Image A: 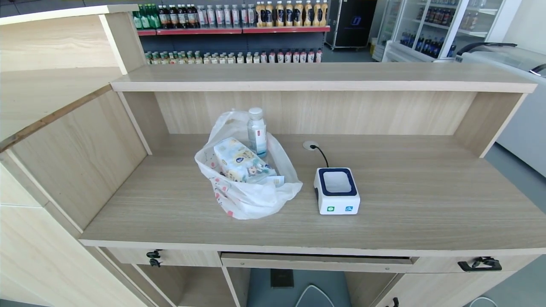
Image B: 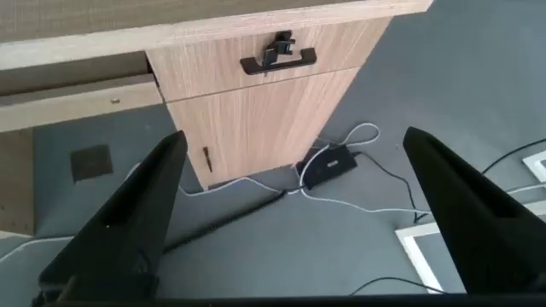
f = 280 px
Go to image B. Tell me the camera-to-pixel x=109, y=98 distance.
approx. 0.341 metres
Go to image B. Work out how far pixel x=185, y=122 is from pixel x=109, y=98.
approx. 0.121 metres
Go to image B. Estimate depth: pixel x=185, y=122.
approx. 0.443 metres
